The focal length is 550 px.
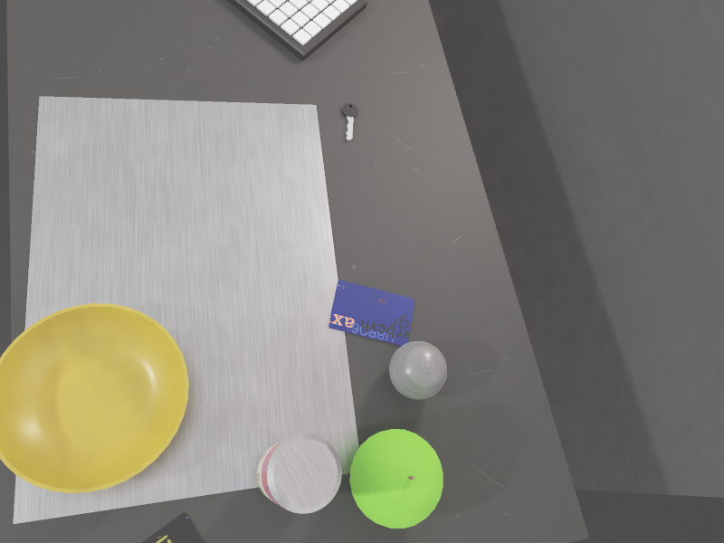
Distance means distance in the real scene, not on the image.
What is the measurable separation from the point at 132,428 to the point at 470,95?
0.887 m

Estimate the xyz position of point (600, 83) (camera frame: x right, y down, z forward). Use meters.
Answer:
(0.328, -0.259, 0.752)

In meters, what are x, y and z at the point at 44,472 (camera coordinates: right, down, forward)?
(-0.254, 0.161, 0.437)

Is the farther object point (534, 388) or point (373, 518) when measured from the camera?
point (534, 388)

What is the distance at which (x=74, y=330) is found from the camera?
0.485 meters

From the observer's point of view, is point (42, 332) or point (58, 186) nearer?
point (42, 332)

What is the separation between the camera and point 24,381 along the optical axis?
1.524 ft

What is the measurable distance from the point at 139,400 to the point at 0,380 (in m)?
0.109

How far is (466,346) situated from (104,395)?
1.175ft

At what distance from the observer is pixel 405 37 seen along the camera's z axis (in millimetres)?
716

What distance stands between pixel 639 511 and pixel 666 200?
1075 mm

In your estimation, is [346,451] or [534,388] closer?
[346,451]

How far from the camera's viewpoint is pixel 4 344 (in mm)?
1195

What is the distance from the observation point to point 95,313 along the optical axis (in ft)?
1.587

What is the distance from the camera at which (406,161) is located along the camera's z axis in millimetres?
651

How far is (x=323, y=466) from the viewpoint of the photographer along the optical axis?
38.4cm

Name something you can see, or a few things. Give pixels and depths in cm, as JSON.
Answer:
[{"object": "bowl", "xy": [90, 397], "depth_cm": 48.2}, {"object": "key", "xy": [349, 117], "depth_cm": 64.9}, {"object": "can", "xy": [300, 473], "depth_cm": 37.9}, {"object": "ball", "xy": [418, 370], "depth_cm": 50.9}]

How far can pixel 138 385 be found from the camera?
0.495 meters
